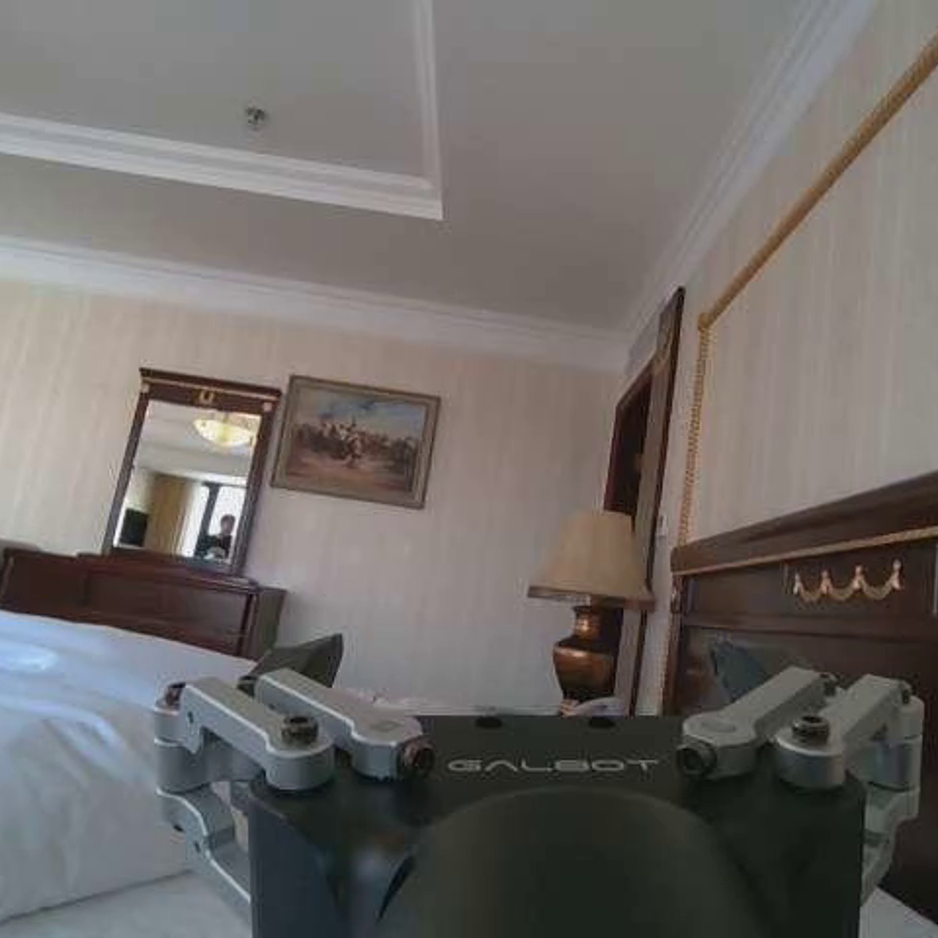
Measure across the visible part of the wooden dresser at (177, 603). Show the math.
Real size ≈ 121.8 cm
Opposite edges: (5, 568), (275, 623)
Size in the image = √((275 - 5)² + (623 - 568)²) = 276 px
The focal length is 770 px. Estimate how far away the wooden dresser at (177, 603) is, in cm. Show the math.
Distance from the camera = focal length × real size / size in the image = 770 × 121.8 / 276 = 339.8 cm
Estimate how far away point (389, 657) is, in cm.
389.3
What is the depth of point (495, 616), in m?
3.945
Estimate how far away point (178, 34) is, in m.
2.533
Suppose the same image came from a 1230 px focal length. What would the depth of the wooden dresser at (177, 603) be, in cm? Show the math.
Distance from the camera = focal length × real size / size in the image = 1230 × 121.8 / 276 = 542.8 cm
